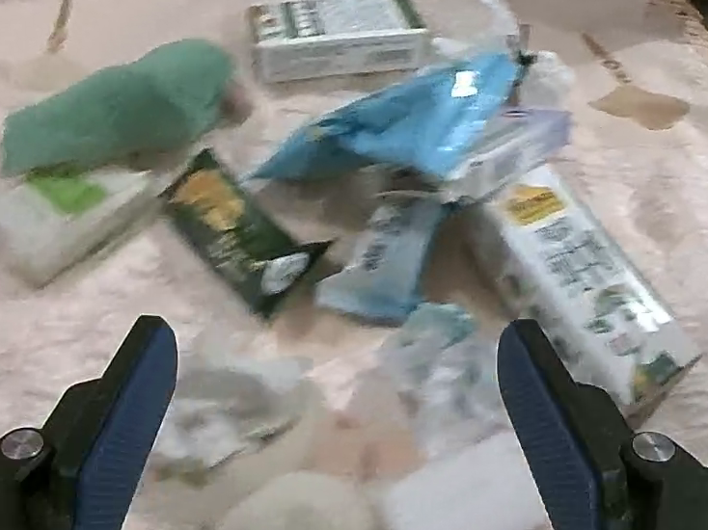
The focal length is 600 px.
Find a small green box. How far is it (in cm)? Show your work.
Location: (335, 34)
Endpoints: (250, 45), (426, 27)
Apparent size = √((426 − 250)² + (45 − 27)²) = 177 px
Physical size ≈ 10.6 cm
Distance = focal length × physical size / apparent size = 600 × 10.6 / 177 = 35.9 cm
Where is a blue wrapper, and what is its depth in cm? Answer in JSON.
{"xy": [412, 120], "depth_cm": 24.4}
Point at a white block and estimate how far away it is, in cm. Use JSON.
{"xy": [455, 506], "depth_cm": 17.0}
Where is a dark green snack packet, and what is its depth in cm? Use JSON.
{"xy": [243, 246], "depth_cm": 25.2}
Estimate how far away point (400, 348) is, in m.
0.211
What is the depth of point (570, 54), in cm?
38.2
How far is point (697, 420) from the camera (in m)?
0.213
